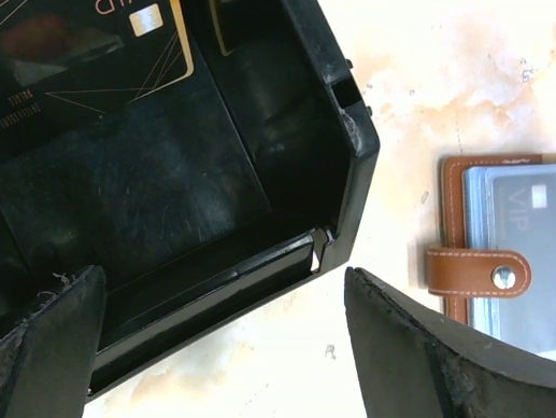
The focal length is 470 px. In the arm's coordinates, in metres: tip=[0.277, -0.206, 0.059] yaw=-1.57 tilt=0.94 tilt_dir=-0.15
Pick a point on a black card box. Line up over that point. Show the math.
Black card box: at (198, 193)
Where the gripper would land: (223, 279)
Offset right in the image ≈ -0.002 m
Offset up in the image ≈ 0.032 m
Image right, in the arm's axes = (cos(yaw), sin(yaw)) = (cos(-1.57), sin(-1.57)) = (0.001, -1.000)
Image up, in the arm's axes = (-sin(yaw), cos(yaw)) = (1.000, 0.001)
Move = offset right × image right + offset up × image up = -0.002 × (0.001, -1.000) + 0.032 × (1.000, 0.001) = (0.032, 0.002) m
New position = tip + move = (0.277, -0.206) + (0.032, 0.002) = (0.309, -0.204) m
Distance to move = √(0.032² + 0.002²) = 0.032 m
Already lined up (within 0.02 m)? 0.032 ≥ 0.02, so no
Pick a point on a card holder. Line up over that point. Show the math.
Card holder: at (461, 267)
Where the gripper would land: (223, 279)
Offset right in the image ≈ 0.112 m
Offset up in the image ≈ 0.002 m
Image right, in the arm's axes = (cos(yaw), sin(yaw)) = (cos(-1.57), sin(-1.57)) = (0.001, -1.000)
Image up, in the arm's axes = (-sin(yaw), cos(yaw)) = (1.000, 0.001)
Move = offset right × image right + offset up × image up = 0.112 × (0.001, -1.000) + 0.002 × (1.000, 0.001) = (0.002, -0.112) m
New position = tip + move = (0.277, -0.206) + (0.002, -0.112) = (0.279, -0.318) m
Distance to move = √(0.002² + (-0.112)²) = 0.112 m
Already lined up (within 0.02 m)? 0.112 ≥ 0.02, so no
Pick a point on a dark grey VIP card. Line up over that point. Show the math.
Dark grey VIP card: at (537, 230)
Where the gripper would land: (223, 279)
Offset right in the image ≈ 0.160 m
Offset up in the image ≈ 0.019 m
Image right, in the arm's axes = (cos(yaw), sin(yaw)) = (cos(-1.57), sin(-1.57)) = (0.001, -1.000)
Image up, in the arm's axes = (-sin(yaw), cos(yaw)) = (1.000, 0.001)
Move = offset right × image right + offset up × image up = 0.160 × (0.001, -1.000) + 0.019 × (1.000, 0.001) = (0.019, -0.160) m
New position = tip + move = (0.277, -0.206) + (0.019, -0.160) = (0.296, -0.366) m
Distance to move = √(0.019² + (-0.160)²) = 0.161 m
Already lined up (within 0.02 m)? 0.161 ≥ 0.02, so no
